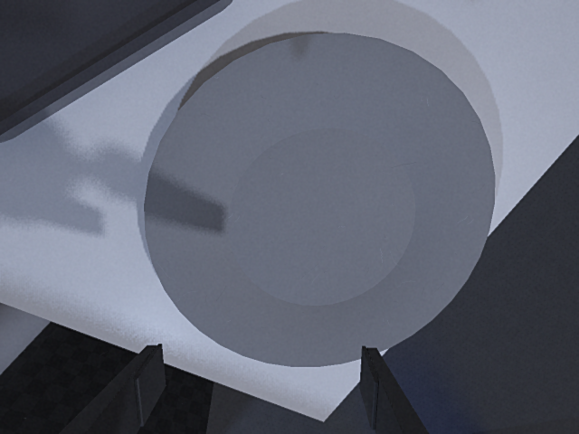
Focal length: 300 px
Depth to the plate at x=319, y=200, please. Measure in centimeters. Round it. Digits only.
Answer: 20
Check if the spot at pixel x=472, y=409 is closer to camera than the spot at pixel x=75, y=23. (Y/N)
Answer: N
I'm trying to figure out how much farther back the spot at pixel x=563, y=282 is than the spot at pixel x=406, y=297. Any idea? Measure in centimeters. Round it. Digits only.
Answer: 93
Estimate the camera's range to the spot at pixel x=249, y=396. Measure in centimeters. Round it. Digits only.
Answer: 120
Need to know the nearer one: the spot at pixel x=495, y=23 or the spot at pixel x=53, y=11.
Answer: spot at pixel x=53, y=11
